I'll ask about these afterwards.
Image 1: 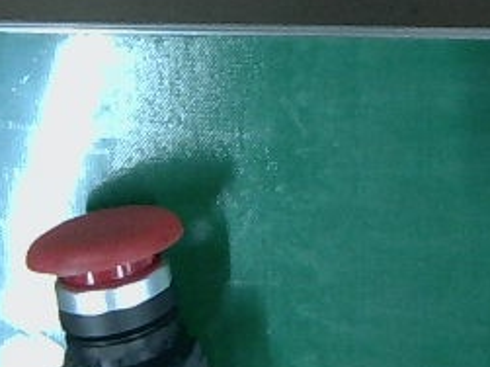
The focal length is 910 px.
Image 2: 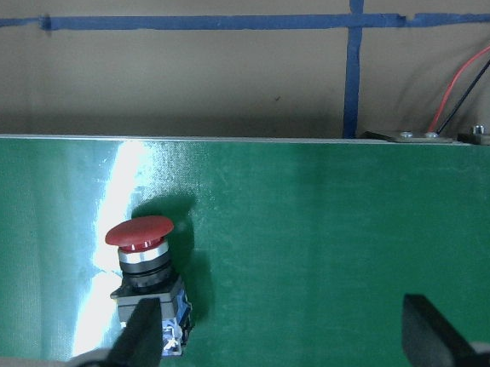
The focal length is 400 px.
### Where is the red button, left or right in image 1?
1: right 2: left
2

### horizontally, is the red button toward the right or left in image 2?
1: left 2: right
1

